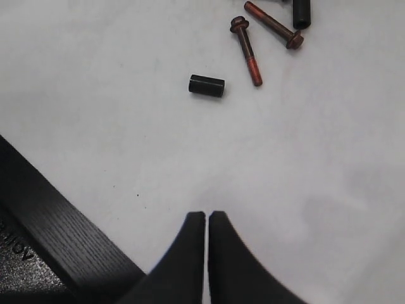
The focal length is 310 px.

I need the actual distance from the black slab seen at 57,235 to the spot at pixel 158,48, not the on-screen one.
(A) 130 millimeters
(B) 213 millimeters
(B) 213 millimeters

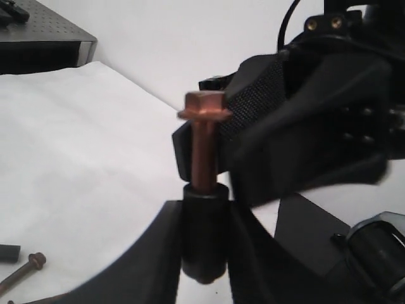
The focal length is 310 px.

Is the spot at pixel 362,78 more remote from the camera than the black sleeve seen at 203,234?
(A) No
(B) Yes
(B) Yes

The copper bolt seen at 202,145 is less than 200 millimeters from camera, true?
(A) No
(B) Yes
(B) Yes

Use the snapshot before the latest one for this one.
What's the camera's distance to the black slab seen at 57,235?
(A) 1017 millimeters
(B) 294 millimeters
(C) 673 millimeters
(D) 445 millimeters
(B) 294 millimeters

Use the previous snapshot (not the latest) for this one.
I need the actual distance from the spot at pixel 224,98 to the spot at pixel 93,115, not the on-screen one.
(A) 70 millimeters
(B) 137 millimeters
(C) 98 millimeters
(B) 137 millimeters

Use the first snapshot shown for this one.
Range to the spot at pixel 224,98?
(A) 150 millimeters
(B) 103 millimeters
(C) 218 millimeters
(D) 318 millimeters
(D) 318 millimeters

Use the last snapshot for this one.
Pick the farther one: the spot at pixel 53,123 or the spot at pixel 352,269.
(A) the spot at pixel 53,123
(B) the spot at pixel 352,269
(A) the spot at pixel 53,123

